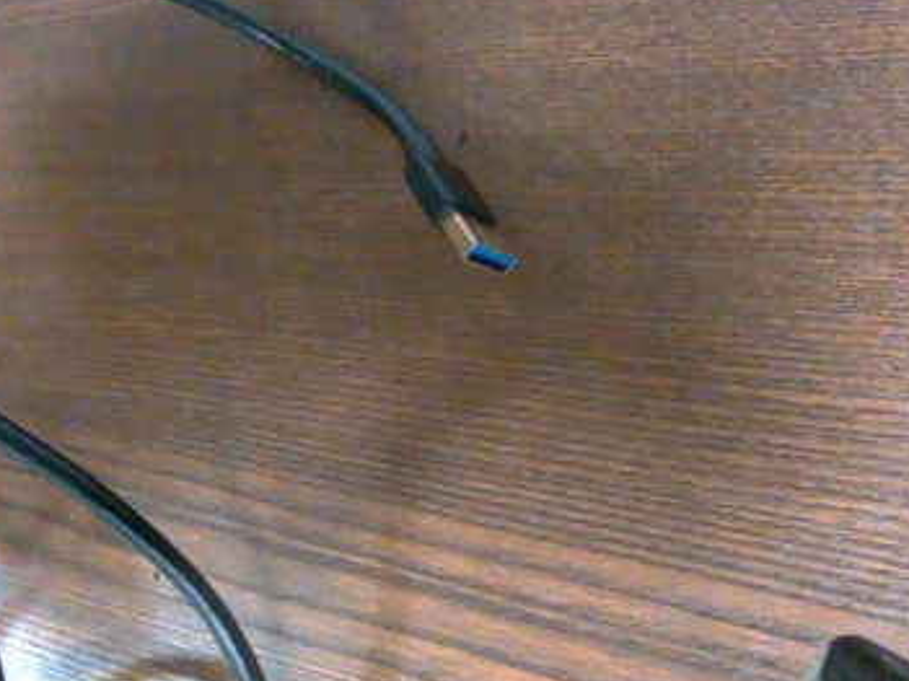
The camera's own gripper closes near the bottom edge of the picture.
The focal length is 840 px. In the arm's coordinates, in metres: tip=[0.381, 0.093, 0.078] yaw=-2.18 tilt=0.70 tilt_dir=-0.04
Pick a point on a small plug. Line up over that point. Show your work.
Small plug: at (441, 187)
Where the gripper would land: (593, 588)
Error right in the picture ~ -0.030 m
Error up in the picture ~ 0.088 m
Picture right, in the arm's axes = (cos(yaw), sin(yaw)) = (cos(-2.18), sin(-2.18)) = (-0.572, -0.820)
Picture up, in the arm's axes = (-sin(yaw), cos(yaw)) = (0.820, -0.572)
Move = error right * picture right + error up * picture up = -0.030 * (-0.572, -0.820) + 0.088 * (0.820, -0.572) = (0.089, -0.026) m
New position = tip + move = (0.381, 0.093) + (0.089, -0.026) = (0.470, 0.067) m
Distance to move = sqrt(0.089**2 + (-0.026)**2) = 0.093 m
Already lined up (within 0.02 m)? 0.093 >= 0.02, so no
